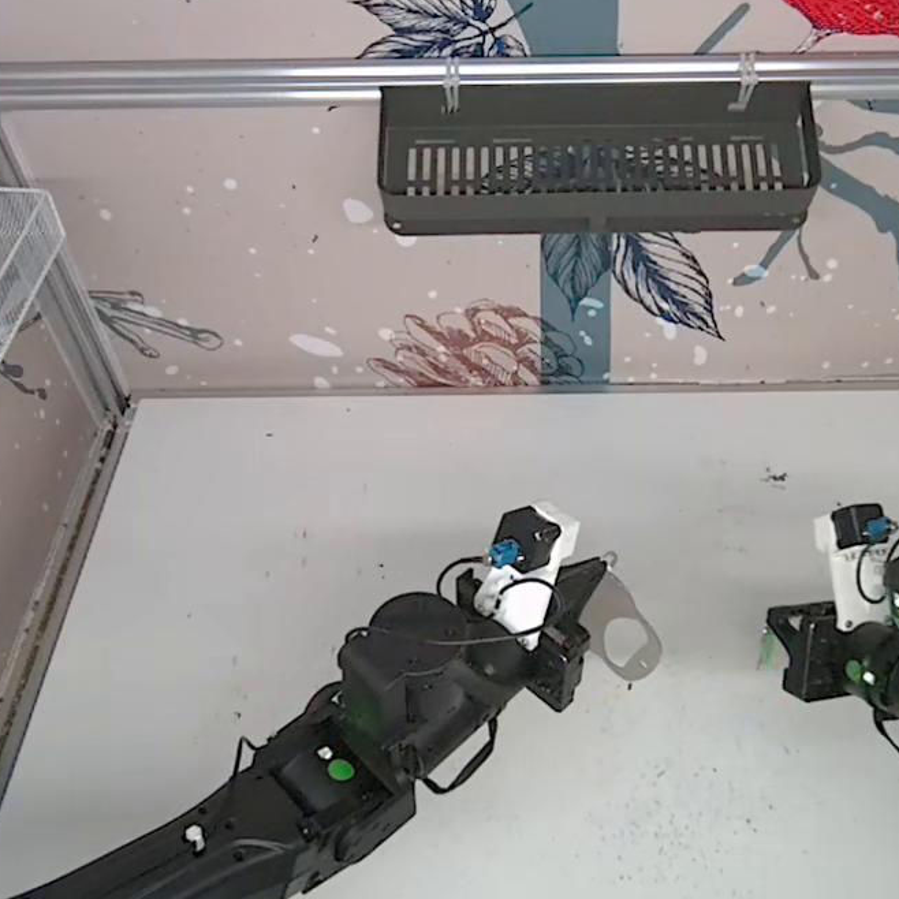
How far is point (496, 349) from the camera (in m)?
1.261
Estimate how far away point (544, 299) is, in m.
1.207
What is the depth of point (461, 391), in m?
1.297
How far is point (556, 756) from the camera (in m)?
0.937
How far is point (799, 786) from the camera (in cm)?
91.5
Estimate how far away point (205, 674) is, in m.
1.001
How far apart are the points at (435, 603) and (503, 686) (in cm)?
9.6
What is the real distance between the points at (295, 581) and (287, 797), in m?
0.544
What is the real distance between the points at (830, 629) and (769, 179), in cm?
45.8
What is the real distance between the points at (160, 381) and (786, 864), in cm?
94.0
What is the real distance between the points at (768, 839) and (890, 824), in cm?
11.0
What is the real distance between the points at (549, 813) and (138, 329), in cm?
77.8
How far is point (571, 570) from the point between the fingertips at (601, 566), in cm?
3.7
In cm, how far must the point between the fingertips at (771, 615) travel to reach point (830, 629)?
10.6
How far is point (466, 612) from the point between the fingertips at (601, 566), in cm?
10.7
